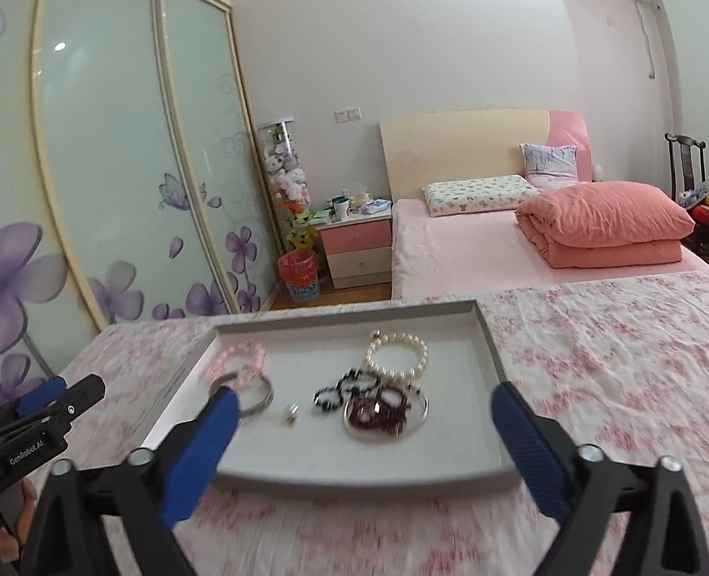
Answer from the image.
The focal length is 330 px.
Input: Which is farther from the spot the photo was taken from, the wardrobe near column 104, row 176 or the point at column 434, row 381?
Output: The wardrobe near column 104, row 176
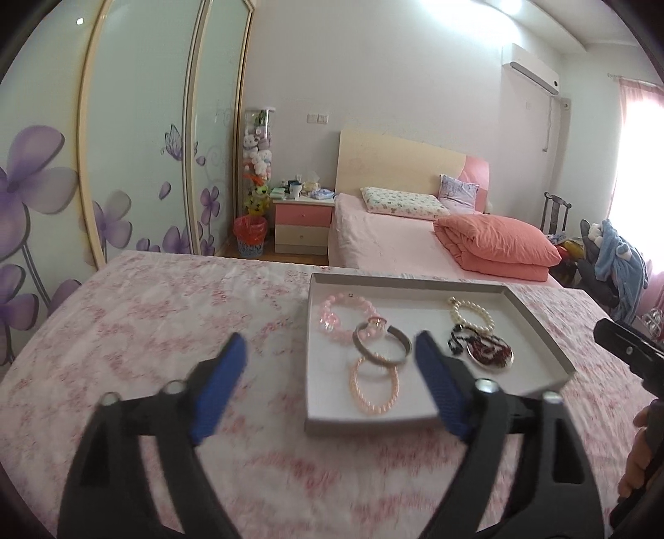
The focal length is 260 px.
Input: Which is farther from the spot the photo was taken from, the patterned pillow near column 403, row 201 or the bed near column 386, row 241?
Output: The patterned pillow
